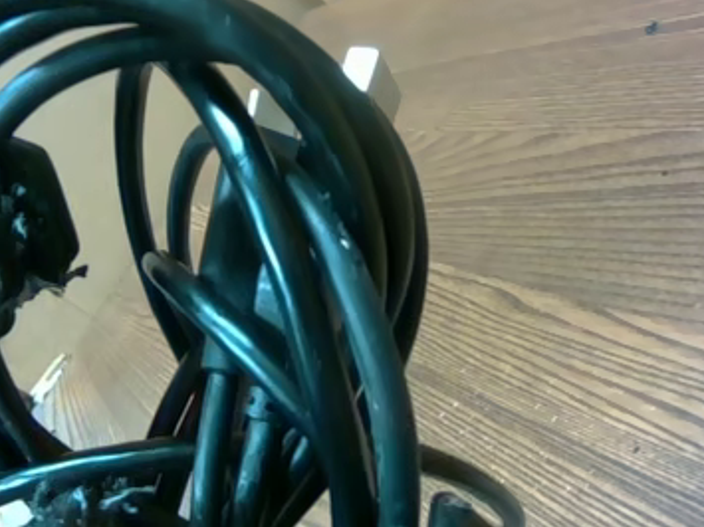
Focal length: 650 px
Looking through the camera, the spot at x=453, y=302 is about 18 inches away.
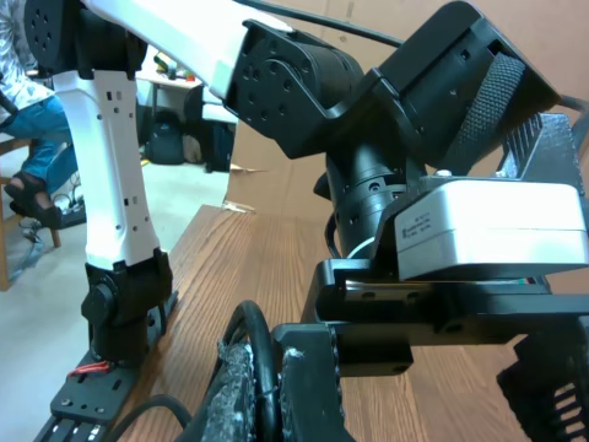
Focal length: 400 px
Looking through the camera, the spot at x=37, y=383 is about 54 inches away.
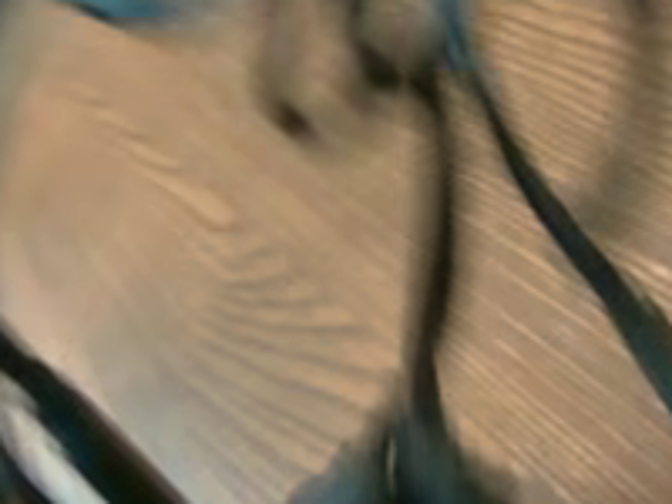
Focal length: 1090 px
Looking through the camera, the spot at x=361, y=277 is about 19 inches away.
